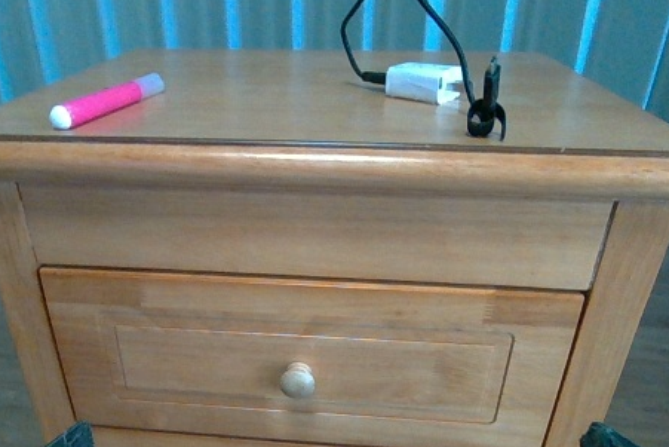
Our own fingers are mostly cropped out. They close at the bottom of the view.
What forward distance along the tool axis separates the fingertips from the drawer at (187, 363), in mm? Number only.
283
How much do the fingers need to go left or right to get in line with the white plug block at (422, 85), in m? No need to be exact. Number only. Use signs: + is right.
0.10
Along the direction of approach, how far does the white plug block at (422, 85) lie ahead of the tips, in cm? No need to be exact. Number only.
38
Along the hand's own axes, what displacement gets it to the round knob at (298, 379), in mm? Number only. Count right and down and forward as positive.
[5, 182, 256]
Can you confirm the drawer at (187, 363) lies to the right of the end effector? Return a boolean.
false
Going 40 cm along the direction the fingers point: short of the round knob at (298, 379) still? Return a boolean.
false
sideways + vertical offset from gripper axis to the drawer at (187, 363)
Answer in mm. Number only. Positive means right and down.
[-76, 188]
